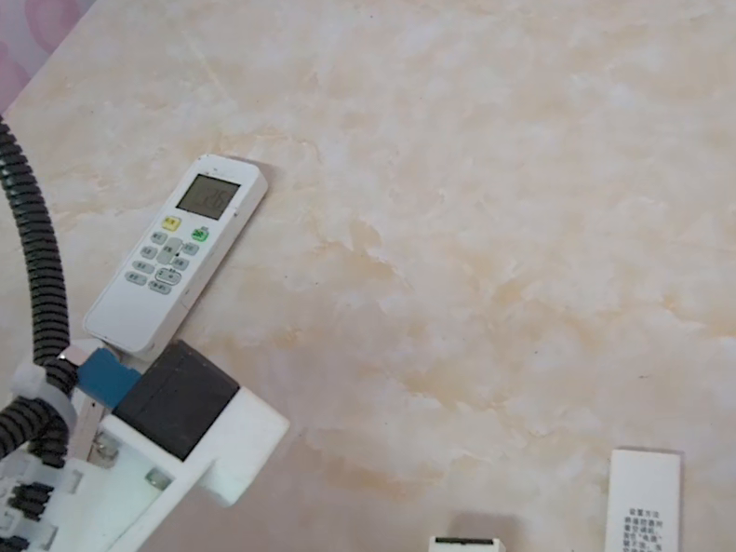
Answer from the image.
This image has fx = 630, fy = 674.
### I'd like the distance from the camera to the point at <397, 18>.
roughly 48.2 centimeters

### I'd like the distance from the camera to the point at <485, 269>.
roughly 33.5 centimeters

### I'd like the distance from the camera to the point at <193, 134>.
roughly 49.2 centimeters

